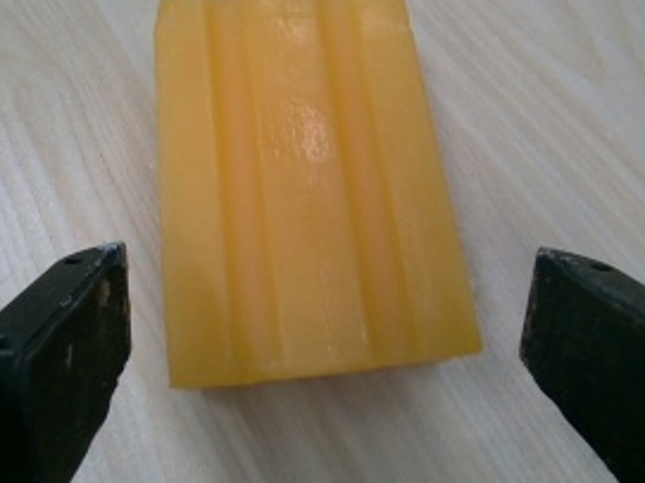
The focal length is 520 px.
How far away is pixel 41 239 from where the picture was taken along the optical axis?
0.15 metres

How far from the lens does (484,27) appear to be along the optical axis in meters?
0.18

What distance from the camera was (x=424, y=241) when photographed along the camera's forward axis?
0.13 m

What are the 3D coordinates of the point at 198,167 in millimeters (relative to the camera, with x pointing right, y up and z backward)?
(-32, 19, -129)

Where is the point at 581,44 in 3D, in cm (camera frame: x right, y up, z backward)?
(8.6, 6.6, -18.0)

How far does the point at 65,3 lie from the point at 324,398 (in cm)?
16.0

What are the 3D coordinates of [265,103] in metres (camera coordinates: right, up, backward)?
(-0.015, 0.037, -0.136)

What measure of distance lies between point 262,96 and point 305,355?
0.223 ft

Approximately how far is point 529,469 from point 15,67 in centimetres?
20.1

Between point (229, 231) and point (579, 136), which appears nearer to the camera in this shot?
point (229, 231)

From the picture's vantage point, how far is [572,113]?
17.3 centimetres

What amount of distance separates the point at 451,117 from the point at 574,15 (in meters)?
0.06

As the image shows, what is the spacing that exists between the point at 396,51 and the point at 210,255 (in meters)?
0.08

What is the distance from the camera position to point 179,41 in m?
0.14

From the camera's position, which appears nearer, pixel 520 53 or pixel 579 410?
pixel 579 410

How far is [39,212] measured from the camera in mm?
152

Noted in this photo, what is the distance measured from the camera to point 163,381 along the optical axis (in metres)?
0.14

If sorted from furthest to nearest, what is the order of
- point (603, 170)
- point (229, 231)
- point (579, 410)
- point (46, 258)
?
point (603, 170) > point (46, 258) > point (229, 231) > point (579, 410)

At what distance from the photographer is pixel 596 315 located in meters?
0.08

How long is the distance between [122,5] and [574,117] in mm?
157

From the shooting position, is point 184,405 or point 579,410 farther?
point 184,405

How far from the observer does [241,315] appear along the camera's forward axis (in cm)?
12.0

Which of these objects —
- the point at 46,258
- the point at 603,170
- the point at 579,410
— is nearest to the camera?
the point at 579,410
